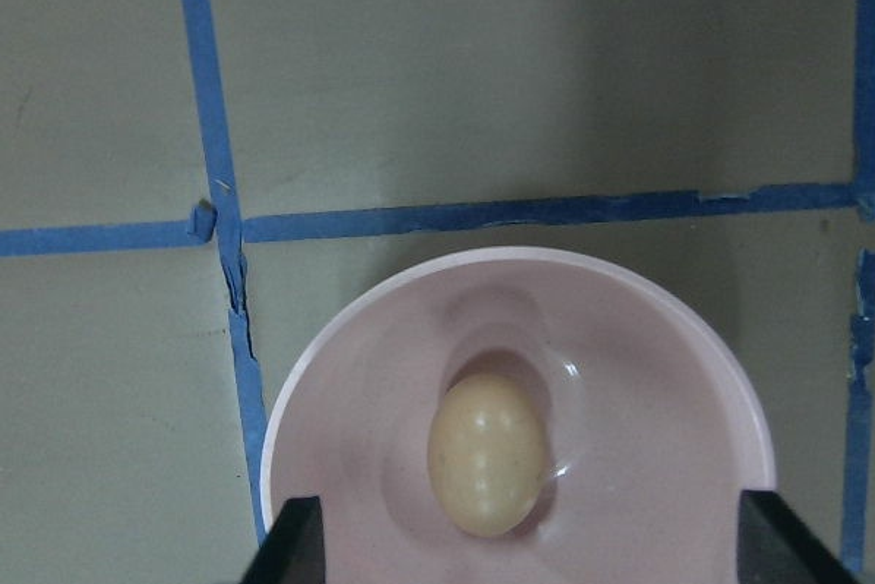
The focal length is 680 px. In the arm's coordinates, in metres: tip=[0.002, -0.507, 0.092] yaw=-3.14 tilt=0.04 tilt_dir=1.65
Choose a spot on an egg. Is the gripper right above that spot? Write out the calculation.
Egg: at (486, 450)
Spot straight below the gripper: (509, 404)
Gap right in the image ≈ -0.008 m
Gap up in the image ≈ -0.014 m
Image right, in the arm's axes = (cos(yaw), sin(yaw)) = (cos(-3.14), sin(-3.14)) = (-1.000, -0.002)
Image up, in the arm's axes = (-sin(yaw), cos(yaw)) = (0.002, -1.000)
Move = gap right × image right + gap up × image up = -0.008 × (-1.000, -0.002) + (-0.014) × (0.002, -1.000) = (0.008, 0.014) m
Target = tip + move = (0.002, -0.507) + (0.008, 0.014) = (0.010, -0.493) m
Distance to move = √(0.008² + 0.014²) = 0.016 m
Lined up (within 0.02 m)? 0.016 < 0.02, so yes
